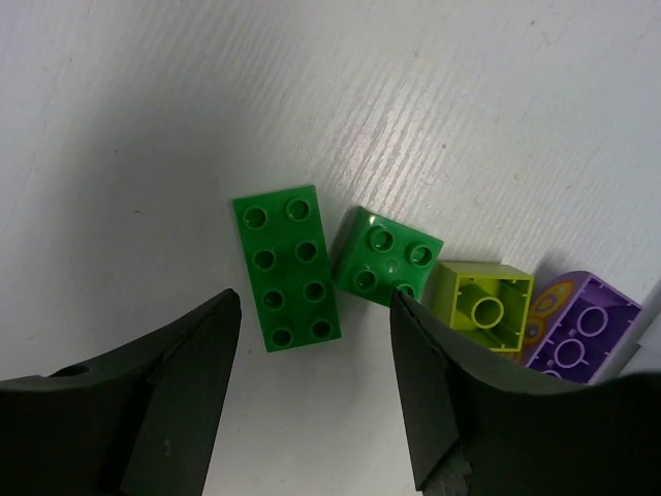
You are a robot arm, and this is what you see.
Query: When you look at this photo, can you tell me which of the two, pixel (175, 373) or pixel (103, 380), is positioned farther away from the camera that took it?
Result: pixel (175, 373)
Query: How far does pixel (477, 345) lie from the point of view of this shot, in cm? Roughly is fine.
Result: 9
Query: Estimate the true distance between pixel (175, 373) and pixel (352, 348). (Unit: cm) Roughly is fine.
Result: 10
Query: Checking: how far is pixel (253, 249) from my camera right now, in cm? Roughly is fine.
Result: 15
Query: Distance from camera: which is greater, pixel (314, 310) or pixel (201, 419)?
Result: pixel (314, 310)
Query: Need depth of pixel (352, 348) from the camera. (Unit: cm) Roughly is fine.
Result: 18
